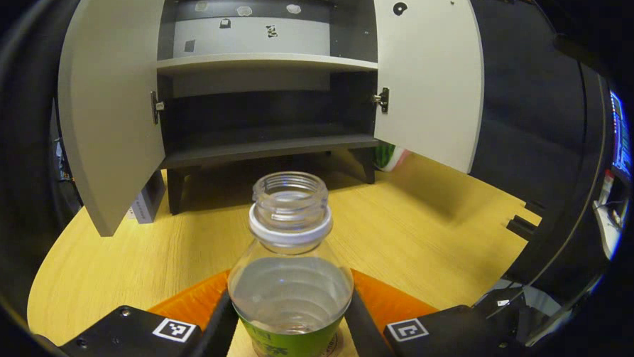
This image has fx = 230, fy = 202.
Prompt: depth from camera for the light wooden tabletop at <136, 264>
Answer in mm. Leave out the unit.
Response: 259

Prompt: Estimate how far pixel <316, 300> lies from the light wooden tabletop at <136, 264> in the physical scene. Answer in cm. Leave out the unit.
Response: 34.6

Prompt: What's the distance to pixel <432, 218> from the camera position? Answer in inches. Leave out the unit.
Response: 17.2

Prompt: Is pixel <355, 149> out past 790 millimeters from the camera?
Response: No.

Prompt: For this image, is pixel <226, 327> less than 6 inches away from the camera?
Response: Yes.

